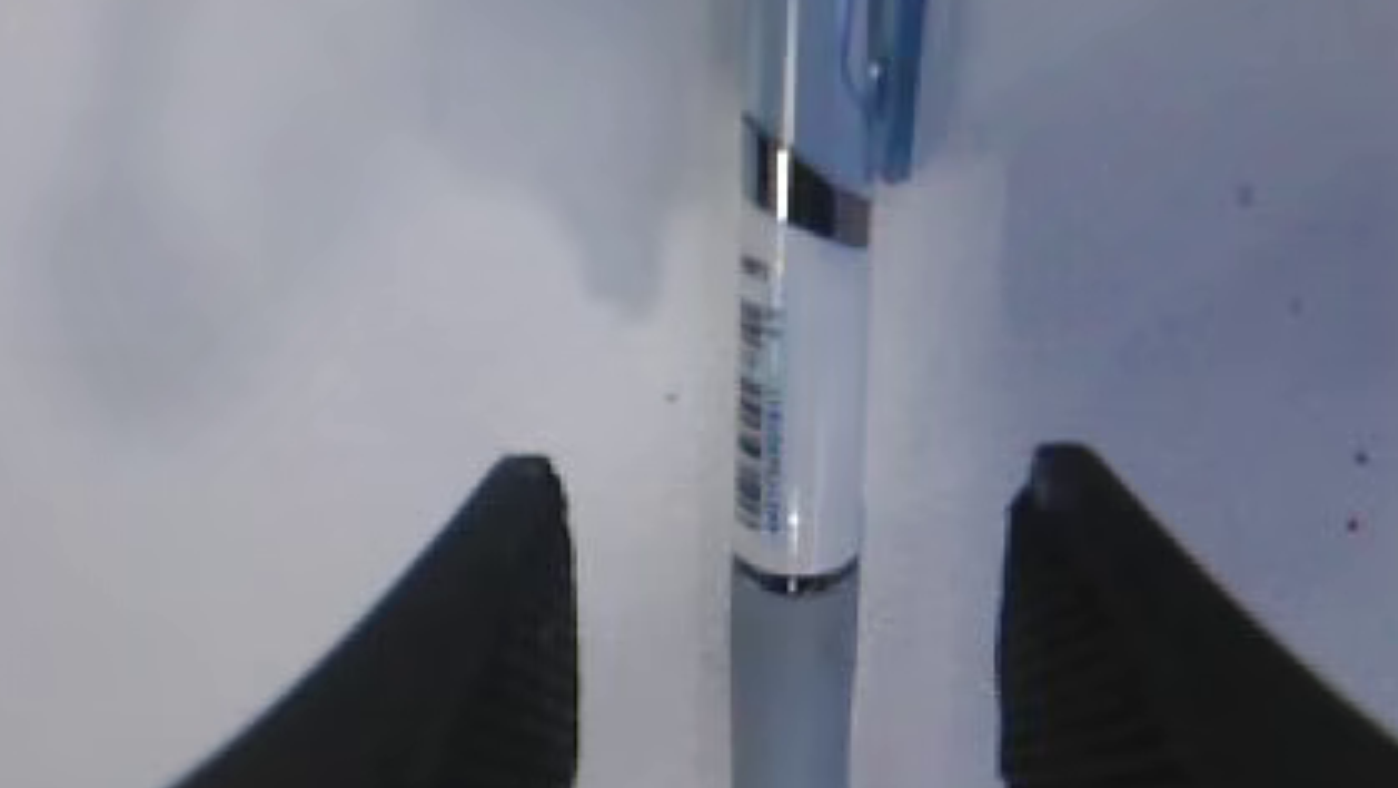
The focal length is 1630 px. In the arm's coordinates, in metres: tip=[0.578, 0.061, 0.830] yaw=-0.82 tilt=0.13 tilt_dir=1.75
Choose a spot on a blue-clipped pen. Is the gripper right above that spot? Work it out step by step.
Blue-clipped pen: at (805, 255)
Going straight down, the gripper lands at: (800, 366)
Offset right in the image ≈ 0.001 m
Offset up in the image ≈ 0.010 m
Image right, in the arm's axes = (cos(yaw), sin(yaw)) = (cos(-0.82), sin(-0.82)) = (0.682, -0.731)
Image up, in the arm's axes = (-sin(yaw), cos(yaw)) = (0.731, 0.682)
Move = offset right * image right + offset up * image up = 0.001 * (0.682, -0.731) + 0.010 * (0.731, 0.682) = (0.008, 0.006) m
Target = tip + move = (0.578, 0.061) + (0.008, 0.006) = (0.586, 0.067) m
Distance to move = sqrt(0.008^2 + 0.006^2) = 0.010 m
Lined up (within 0.02 m)? 0.010 < 0.02, so yes
